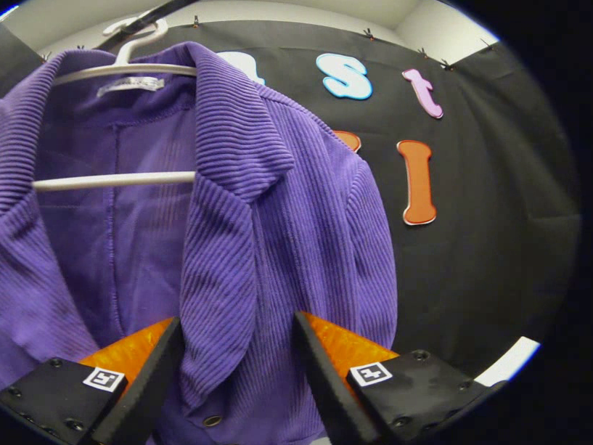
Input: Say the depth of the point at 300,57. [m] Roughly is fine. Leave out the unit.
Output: 0.63
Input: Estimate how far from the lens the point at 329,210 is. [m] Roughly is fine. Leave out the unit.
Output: 0.15
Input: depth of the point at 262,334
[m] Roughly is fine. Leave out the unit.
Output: 0.12
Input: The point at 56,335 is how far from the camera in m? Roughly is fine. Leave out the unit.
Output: 0.06
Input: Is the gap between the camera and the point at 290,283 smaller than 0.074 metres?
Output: No.
